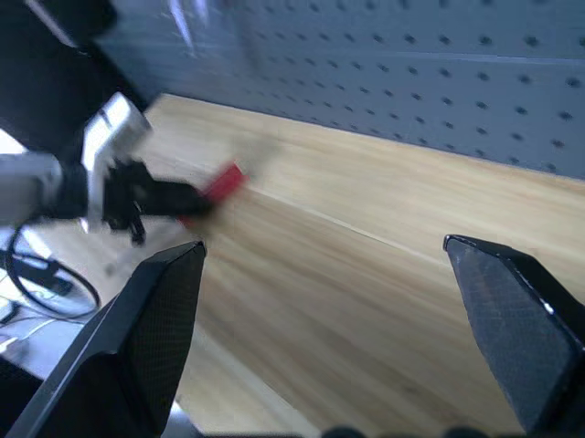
> Guess how far point x=266, y=241 is from the lens. Measure in cm. Leave out the unit.
33.2
> Which one's further back, point x=376, y=421 or point x=141, y=245?
point x=141, y=245
> In terms of depth, which comes first from the camera: point x=228, y=69 or point x=468, y=63?
point x=468, y=63
> What distance is point x=253, y=242 from the camera at, in cm? Leave out the unit.
33.7
> How far would I have to move to get from point x=468, y=63 to point x=313, y=26 in a straight line, in cm? Leave out the unit.
12.2
> How far does the camera sit from point x=313, y=26, in cm? Leave out the unit.
28.3
